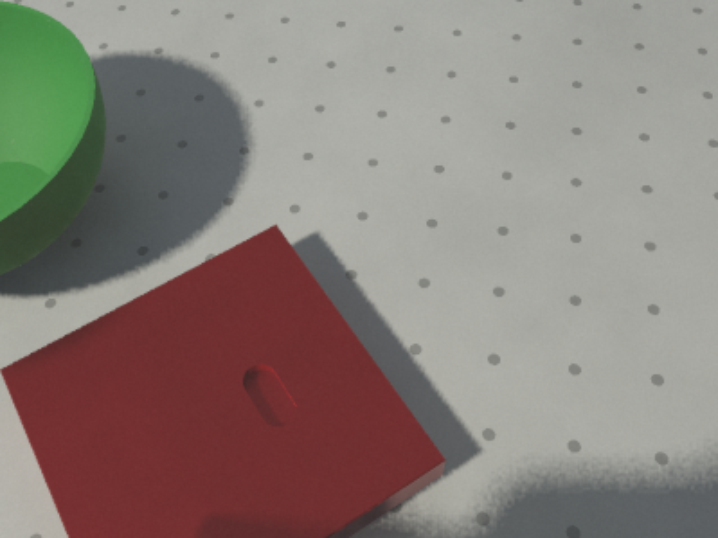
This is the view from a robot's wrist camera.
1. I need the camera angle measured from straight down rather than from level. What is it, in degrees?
32
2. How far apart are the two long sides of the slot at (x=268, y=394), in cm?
1.0
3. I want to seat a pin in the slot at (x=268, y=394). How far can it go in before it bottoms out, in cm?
0.4
